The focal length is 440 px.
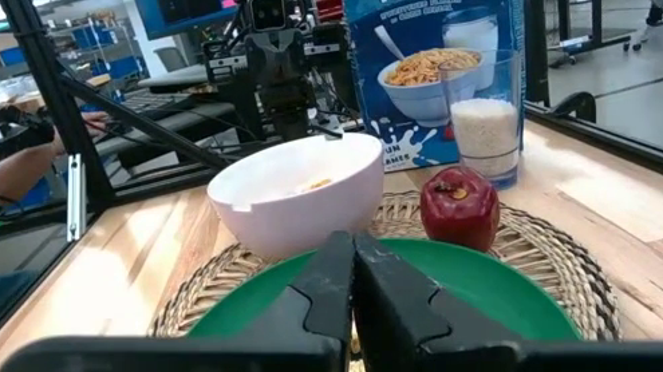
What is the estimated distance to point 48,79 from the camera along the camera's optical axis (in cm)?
65.2

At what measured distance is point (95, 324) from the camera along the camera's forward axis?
0.428 m

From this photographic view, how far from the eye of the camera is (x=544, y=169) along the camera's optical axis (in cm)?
53.1

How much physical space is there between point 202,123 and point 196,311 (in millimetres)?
735

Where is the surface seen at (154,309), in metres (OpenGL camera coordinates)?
(-0.178, -0.125, -0.431)

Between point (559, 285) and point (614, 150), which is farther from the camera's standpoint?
point (614, 150)

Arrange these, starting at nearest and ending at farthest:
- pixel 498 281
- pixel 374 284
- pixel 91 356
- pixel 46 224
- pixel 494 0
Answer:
pixel 91 356 → pixel 374 284 → pixel 498 281 → pixel 494 0 → pixel 46 224

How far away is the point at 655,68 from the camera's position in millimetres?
3404

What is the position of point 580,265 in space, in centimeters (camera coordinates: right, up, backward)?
(19.3, -6.2, -34.6)

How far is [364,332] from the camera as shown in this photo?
90 millimetres

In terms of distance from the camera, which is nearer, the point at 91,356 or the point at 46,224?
the point at 91,356

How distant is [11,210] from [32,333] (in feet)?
1.618

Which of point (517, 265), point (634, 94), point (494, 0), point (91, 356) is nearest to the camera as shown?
point (91, 356)

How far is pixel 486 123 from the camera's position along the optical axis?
0.472 m

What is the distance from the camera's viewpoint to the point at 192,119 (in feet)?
3.434

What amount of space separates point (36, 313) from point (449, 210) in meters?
0.459

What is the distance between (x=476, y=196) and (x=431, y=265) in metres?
0.064

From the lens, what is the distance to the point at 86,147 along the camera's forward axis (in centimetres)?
70.8

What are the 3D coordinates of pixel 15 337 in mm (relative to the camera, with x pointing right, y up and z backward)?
(-328, -158, -436)

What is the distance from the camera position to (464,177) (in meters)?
0.355

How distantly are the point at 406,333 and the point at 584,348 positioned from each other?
0.032 metres

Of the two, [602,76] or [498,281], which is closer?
[498,281]

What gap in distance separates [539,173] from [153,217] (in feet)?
1.797
